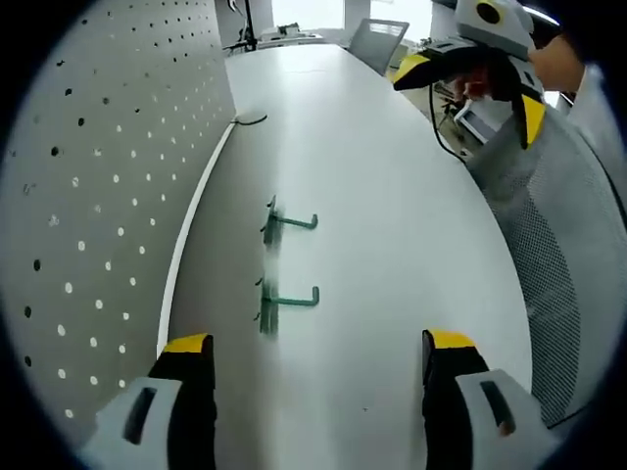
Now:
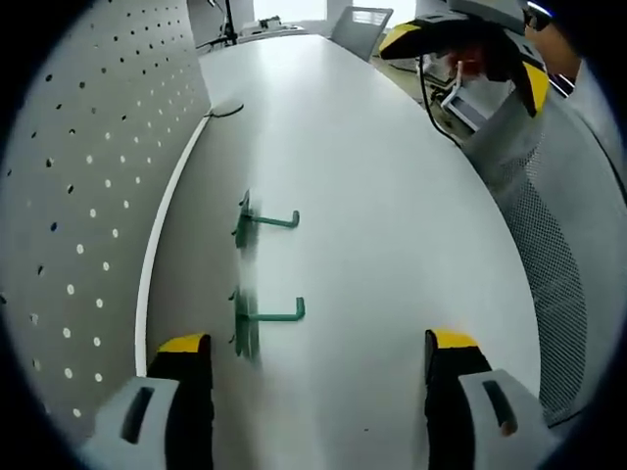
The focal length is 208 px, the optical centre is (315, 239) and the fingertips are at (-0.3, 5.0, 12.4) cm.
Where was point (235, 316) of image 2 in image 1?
[261, 297]
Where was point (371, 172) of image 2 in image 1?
[382, 184]
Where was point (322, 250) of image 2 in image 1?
[336, 248]
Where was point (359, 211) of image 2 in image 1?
[369, 217]
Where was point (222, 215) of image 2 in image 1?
[250, 215]
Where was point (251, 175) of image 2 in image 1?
[275, 181]
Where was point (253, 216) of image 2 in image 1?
[278, 217]
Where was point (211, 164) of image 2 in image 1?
[236, 170]
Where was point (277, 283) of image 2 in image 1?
[297, 274]
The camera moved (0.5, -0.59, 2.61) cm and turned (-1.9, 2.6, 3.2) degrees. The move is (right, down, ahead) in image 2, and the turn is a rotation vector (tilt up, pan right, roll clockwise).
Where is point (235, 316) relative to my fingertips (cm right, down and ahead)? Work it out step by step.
Match in image 1: (261, 297)
Lens distortion: too large to triangulate
Depth ≈ 10.9 cm
Right of the camera ≈ -4.7 cm
Down from the camera ≈ 4.5 cm
Offset = (right, down, depth) - fingertips = (-4.7, 4.5, 10.9) - (-0.3, 5.0, 12.4) = (-4.4, -0.5, -1.5) cm
Between the fingers? maybe
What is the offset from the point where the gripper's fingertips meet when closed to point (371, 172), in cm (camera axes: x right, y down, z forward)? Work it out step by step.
Match in image 1: (382, 184)
Lens distortion: small
Without the rotation = (382, 184) rotated by (1.9, -2.6, -3.2) degrees = (369, 174)
Parallax in x = 369 - 371 = -2 px, too small to triangulate
Depth ≈ 18.3 cm
Right of the camera ≈ 5.2 cm
Down from the camera ≈ -6.2 cm
Offset = (right, down, depth) - fingertips = (5.2, -6.2, 18.3) - (-0.3, 5.0, 12.4) = (5.5, -11.2, 5.9) cm
Between the fingers? no
